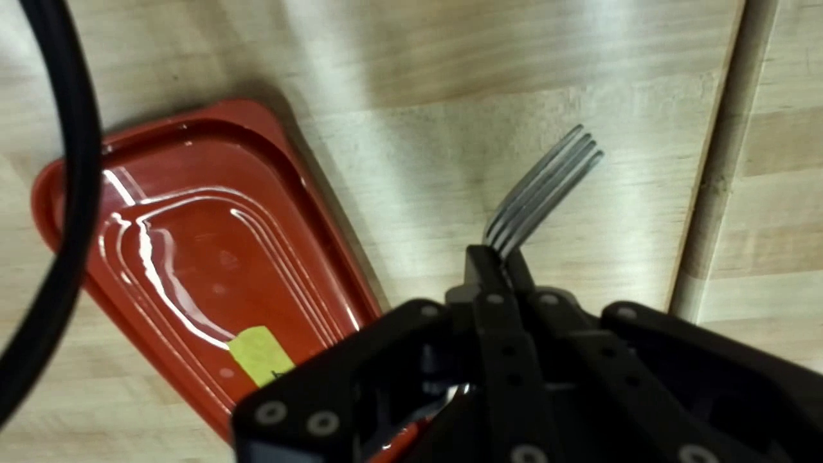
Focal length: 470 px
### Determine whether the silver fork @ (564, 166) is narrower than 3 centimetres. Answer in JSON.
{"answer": true}

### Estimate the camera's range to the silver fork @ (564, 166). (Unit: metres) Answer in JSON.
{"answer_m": 0.156}

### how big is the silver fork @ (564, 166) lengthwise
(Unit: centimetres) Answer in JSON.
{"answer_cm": 4.9}

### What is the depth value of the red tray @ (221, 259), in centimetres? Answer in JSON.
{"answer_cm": 19.0}

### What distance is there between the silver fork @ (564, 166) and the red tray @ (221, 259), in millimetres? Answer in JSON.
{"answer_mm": 136}

